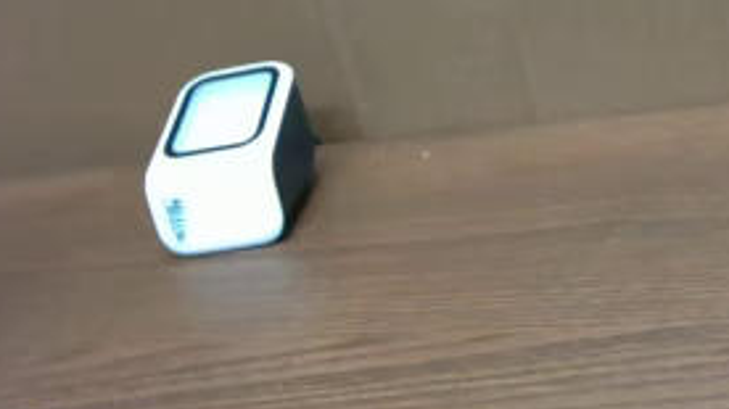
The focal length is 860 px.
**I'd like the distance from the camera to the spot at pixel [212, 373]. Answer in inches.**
Roughly 18.9 in

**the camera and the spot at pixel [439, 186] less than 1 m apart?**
Yes

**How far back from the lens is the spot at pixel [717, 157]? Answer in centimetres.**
Roughly 52.0 cm

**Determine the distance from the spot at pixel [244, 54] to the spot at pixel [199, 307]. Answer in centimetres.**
Roughly 25.7 cm

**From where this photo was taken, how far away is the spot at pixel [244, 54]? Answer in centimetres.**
Roughly 72.7 cm

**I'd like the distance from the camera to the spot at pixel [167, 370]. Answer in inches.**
Roughly 19.5 in

